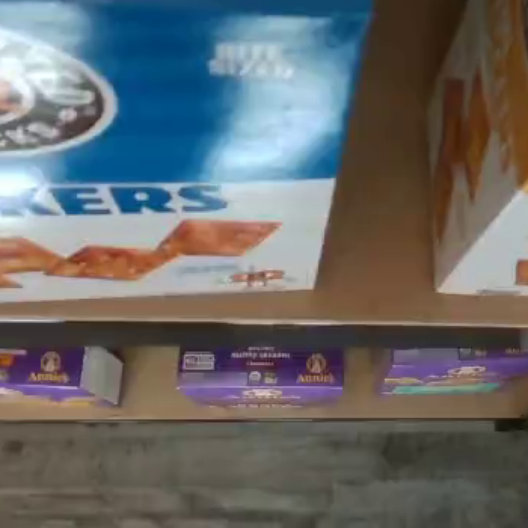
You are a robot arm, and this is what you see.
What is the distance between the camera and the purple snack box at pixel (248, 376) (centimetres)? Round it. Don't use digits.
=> Seventy-six centimetres.
